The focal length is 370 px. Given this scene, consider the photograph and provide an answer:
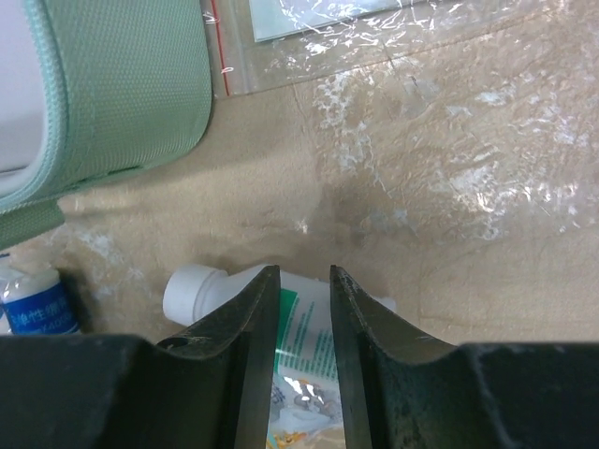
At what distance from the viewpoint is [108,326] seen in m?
0.235

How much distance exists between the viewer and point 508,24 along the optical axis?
126mm

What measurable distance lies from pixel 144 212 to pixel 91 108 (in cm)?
10.4

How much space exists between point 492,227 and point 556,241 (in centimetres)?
2.4

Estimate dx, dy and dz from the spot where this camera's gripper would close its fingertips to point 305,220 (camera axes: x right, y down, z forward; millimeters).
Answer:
(1, -23, 23)

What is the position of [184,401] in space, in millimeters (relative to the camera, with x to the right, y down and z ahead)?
(-16, 22, 47)

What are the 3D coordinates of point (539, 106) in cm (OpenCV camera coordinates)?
(8.4, -4.5, 13.2)

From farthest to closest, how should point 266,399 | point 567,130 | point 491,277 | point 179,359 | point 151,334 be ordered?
1. point 151,334
2. point 491,277
3. point 567,130
4. point 266,399
5. point 179,359

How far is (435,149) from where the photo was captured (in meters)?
0.146

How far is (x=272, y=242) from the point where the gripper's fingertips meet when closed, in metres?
0.037

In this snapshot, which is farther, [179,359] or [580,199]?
[580,199]

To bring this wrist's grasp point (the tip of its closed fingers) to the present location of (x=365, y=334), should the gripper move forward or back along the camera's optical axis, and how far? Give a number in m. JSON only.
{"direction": "back", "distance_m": 0.070}

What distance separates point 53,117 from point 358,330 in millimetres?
90

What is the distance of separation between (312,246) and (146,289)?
107 millimetres

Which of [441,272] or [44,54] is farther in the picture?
[441,272]

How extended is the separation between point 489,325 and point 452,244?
0.043 meters

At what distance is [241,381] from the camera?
6.6 cm

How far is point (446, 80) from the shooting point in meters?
0.137

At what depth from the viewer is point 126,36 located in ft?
0.355

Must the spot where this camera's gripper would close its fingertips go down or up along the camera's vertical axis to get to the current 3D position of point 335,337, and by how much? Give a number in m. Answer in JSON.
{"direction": "down", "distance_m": 0.018}

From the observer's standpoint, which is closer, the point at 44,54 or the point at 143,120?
the point at 44,54

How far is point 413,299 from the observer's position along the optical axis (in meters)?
0.171

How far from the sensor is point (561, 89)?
5.06 inches

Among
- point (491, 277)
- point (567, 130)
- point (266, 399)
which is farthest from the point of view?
point (491, 277)

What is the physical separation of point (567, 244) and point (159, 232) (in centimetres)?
19.1

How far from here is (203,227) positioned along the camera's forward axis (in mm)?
189

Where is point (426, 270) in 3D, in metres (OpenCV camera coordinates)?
(0.053, 0.018, 0.165)
